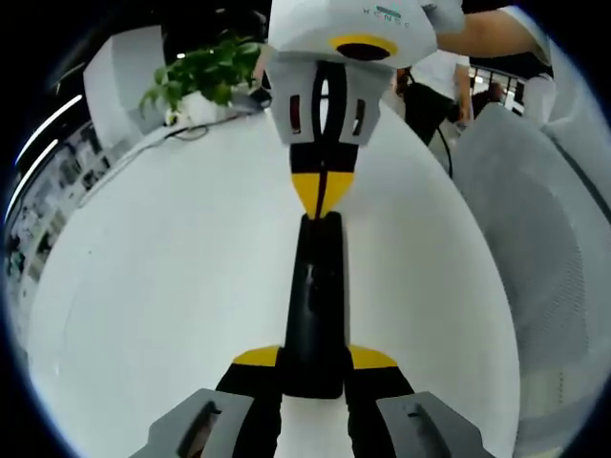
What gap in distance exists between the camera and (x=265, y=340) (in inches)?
5.15

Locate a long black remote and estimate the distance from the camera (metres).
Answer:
(315, 305), 0.130 metres

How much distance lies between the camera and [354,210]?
0.21 metres

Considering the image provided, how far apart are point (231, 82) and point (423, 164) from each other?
560mm

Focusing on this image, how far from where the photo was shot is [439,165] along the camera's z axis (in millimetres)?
277

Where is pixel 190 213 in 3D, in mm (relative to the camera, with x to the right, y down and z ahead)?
(-160, -41, 223)

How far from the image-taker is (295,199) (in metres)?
0.22

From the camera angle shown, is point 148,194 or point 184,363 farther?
point 148,194

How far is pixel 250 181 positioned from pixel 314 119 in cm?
16.2

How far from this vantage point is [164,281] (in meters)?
0.16

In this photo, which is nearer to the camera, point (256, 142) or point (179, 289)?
point (179, 289)

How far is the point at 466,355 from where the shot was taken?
108 mm

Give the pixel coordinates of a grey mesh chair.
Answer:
[535, 239]

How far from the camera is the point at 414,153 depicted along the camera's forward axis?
0.30m

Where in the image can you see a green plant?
(205, 72)

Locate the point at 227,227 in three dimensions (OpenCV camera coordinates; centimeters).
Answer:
(-9.3, -1.9, 20.1)

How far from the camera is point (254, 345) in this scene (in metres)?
0.13

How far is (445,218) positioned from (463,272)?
71 mm

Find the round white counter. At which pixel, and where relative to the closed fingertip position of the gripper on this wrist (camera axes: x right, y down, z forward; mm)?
[143,286], offset (-182, -6, 32)

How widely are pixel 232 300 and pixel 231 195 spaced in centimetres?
14.5

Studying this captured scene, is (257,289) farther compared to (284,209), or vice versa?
(284,209)
